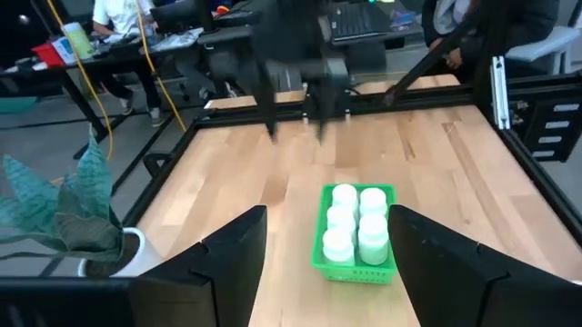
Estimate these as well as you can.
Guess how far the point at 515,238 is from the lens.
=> 416 mm or so.
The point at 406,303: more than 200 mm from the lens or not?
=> yes
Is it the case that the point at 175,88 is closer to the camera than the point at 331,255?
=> no
